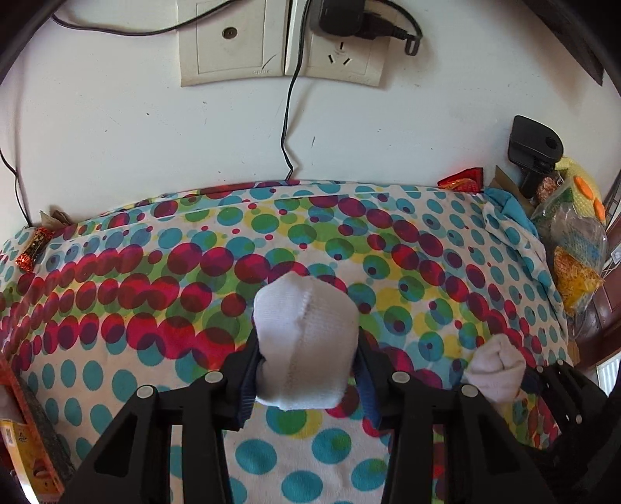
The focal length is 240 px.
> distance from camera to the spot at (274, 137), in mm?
195 millimeters
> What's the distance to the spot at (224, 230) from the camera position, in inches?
7.7 inches
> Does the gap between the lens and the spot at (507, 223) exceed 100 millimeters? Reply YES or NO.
YES
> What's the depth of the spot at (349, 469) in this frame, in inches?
4.1 inches
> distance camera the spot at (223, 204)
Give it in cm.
21.2 centimeters
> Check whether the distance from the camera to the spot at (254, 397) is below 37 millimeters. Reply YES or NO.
NO
